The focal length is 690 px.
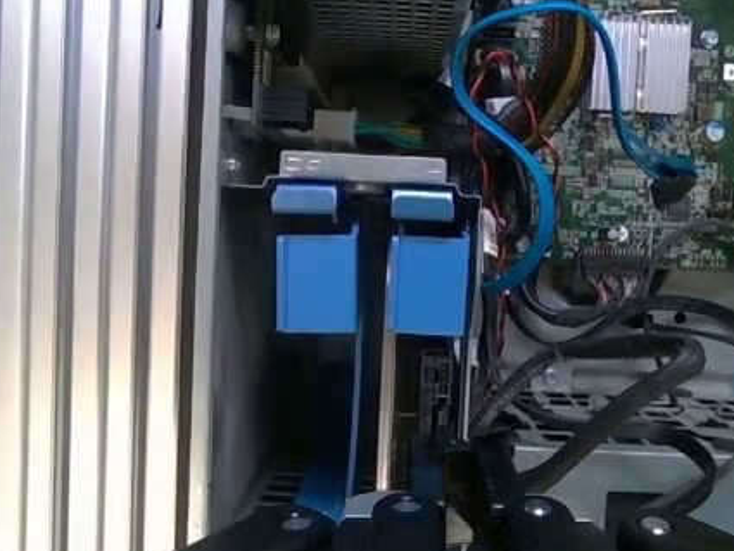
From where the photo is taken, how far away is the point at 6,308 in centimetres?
33.3

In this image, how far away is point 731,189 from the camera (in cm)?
31.4

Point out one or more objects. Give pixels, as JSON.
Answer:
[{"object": "blue cable", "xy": [531, 159]}]

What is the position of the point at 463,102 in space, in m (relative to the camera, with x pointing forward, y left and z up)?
(0.215, -0.031, 0.055)

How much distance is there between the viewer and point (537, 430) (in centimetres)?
26.4

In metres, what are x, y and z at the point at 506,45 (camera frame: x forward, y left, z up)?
(0.303, -0.063, 0.104)

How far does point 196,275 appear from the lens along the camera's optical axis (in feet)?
0.555

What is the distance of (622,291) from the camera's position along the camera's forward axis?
0.315 m

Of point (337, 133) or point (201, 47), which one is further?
point (337, 133)

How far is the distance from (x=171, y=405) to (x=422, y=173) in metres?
0.207

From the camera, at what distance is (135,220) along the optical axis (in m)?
0.332

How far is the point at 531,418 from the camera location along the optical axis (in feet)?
0.914

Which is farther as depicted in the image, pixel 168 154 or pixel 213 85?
pixel 168 154

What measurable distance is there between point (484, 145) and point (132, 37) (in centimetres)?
18.7

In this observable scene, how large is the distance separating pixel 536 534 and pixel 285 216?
0.112m

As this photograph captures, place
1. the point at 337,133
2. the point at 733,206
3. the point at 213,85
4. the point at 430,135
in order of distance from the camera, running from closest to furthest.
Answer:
the point at 213,85 → the point at 337,133 → the point at 430,135 → the point at 733,206

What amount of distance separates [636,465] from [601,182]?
134 mm

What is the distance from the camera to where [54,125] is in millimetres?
331
